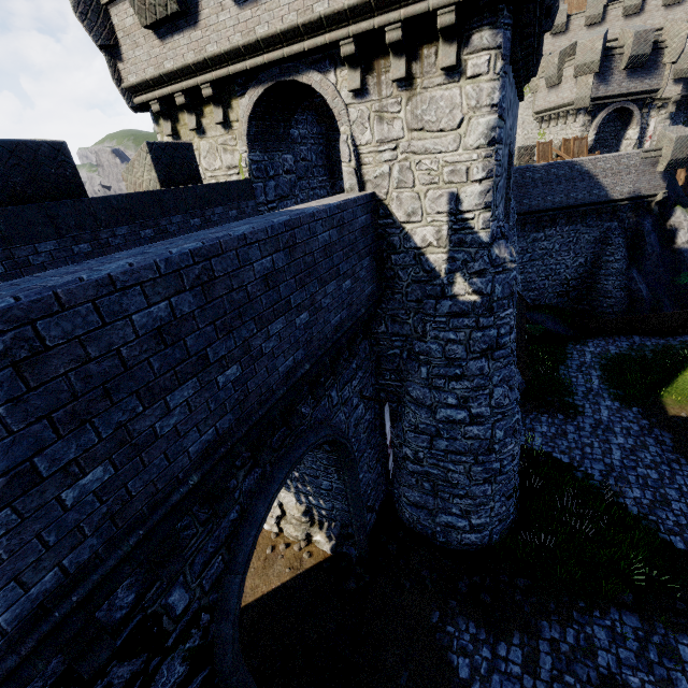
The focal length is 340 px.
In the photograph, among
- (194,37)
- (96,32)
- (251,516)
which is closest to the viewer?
(251,516)

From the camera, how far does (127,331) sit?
10.9ft

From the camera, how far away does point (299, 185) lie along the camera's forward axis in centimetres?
1448

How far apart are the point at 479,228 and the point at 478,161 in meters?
1.39

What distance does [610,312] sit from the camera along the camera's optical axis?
2369 cm

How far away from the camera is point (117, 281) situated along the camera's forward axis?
319 cm

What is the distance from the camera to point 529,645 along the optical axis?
8.95m

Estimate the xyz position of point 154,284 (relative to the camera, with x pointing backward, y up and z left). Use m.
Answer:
(-3.52, 0.61, 1.94)

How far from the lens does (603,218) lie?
73.5ft

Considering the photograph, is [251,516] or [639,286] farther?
[639,286]

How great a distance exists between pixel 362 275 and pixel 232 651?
7529 millimetres

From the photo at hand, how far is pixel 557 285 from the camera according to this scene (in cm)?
2419

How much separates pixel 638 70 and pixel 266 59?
2742cm

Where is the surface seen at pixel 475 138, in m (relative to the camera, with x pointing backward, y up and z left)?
(-7.20, 4.31, -2.75)

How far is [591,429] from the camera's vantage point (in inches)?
599

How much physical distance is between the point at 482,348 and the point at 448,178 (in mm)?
4235

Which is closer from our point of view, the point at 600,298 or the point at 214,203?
the point at 214,203

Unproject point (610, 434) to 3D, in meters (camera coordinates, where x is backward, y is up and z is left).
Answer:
(-14.80, -3.91, -11.44)

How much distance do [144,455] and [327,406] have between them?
5.03 metres

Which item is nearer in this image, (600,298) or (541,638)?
(541,638)

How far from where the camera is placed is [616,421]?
50.5 feet

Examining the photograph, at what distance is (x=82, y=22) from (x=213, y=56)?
3828 mm

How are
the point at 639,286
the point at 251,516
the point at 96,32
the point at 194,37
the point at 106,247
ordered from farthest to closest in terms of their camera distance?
the point at 639,286 > the point at 96,32 > the point at 194,37 > the point at 106,247 > the point at 251,516
